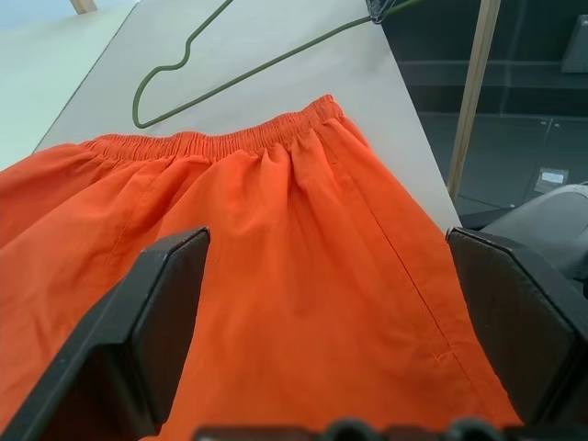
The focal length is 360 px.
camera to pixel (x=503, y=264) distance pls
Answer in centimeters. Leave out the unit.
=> 7.8
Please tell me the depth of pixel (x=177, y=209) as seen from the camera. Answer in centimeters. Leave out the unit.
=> 22.2
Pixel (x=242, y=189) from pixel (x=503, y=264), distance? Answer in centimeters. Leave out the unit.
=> 17.9
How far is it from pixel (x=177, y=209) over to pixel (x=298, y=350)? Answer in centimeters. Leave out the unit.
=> 11.4
